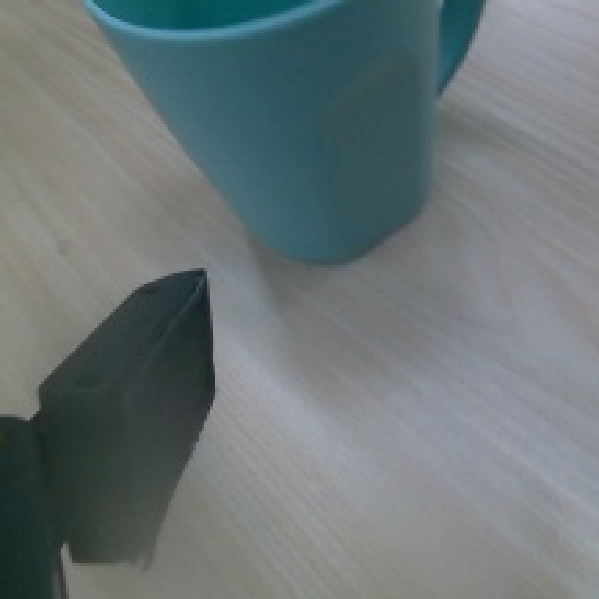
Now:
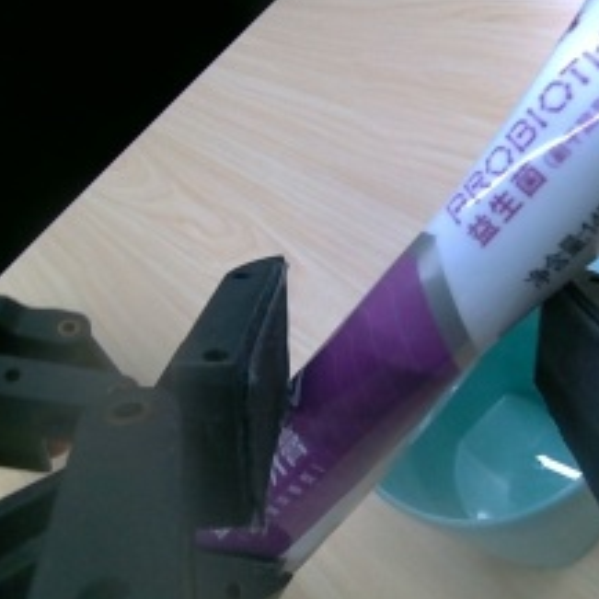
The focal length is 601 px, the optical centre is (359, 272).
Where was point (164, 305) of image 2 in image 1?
out of view
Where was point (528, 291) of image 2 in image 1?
moved
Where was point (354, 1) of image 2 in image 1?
out of view
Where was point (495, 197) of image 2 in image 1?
out of view
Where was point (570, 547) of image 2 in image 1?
[339, 207]
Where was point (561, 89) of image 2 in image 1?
out of view
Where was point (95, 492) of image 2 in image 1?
on the gripper
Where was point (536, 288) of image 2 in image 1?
out of view
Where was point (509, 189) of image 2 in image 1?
out of view
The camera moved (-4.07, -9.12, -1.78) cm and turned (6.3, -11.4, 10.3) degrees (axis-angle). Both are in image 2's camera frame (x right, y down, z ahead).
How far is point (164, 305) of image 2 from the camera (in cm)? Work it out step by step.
In image 1: out of view, so can't triangulate
Depth ≈ 40.9 cm
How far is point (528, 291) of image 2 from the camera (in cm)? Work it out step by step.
In image 1: it moved, so can't triangulate
Depth ≈ 8.2 cm
